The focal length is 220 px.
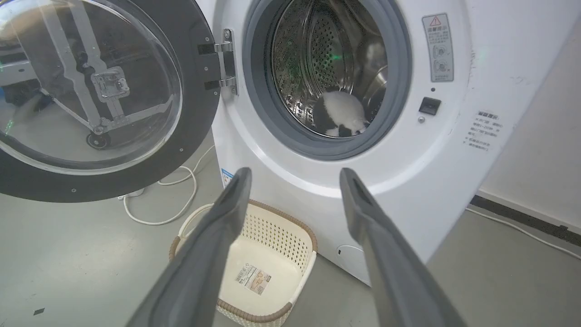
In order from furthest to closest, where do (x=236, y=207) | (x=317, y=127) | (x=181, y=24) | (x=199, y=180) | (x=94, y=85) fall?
(x=199, y=180) > (x=317, y=127) > (x=181, y=24) > (x=94, y=85) > (x=236, y=207)

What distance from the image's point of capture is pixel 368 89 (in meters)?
0.705

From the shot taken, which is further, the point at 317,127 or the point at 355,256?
the point at 317,127

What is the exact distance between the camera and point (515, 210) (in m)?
0.710

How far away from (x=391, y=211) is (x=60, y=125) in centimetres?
55.1

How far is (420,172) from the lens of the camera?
33.3 cm

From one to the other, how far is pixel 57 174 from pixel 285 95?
50.2cm

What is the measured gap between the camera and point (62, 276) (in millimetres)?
562

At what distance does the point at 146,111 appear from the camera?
376mm

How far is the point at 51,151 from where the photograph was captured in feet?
1.071

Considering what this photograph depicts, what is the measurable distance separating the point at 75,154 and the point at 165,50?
8.75 inches

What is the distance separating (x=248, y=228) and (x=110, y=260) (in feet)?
1.315

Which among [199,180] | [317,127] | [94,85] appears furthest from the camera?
[199,180]

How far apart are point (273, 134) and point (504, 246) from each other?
790 mm

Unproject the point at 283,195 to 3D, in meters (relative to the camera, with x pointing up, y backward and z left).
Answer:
(-0.088, -0.579, 0.014)

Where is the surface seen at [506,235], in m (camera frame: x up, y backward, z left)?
(-0.237, -0.693, -0.709)

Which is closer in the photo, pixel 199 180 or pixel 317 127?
pixel 317 127

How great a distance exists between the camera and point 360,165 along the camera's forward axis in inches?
16.34

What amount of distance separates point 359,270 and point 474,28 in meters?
0.508

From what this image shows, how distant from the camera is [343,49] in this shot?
0.695m

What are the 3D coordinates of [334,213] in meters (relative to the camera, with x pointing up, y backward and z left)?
(-0.113, -0.491, -0.100)

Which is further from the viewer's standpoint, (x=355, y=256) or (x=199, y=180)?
(x=199, y=180)

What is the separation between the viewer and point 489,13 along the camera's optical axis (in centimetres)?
21.6
